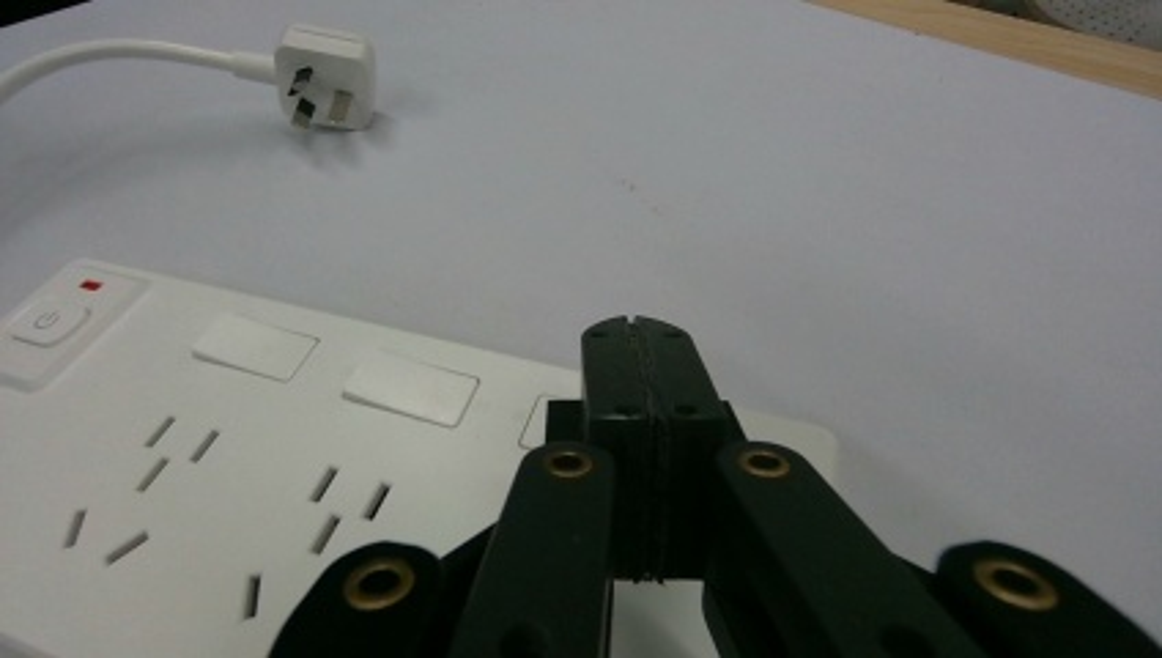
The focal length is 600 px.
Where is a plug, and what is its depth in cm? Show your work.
Position in the image: (324, 58)
Endpoints: (275, 76), (374, 76)
Size in the image = 374 - 275 = 99 px
Physical size ≈ 3.7 cm
Depth = focal length × physical size / size in the image = 600 × 3.7 / 99 = 22.4 cm
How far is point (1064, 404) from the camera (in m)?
0.148
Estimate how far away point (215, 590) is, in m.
0.109
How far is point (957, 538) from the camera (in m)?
0.129
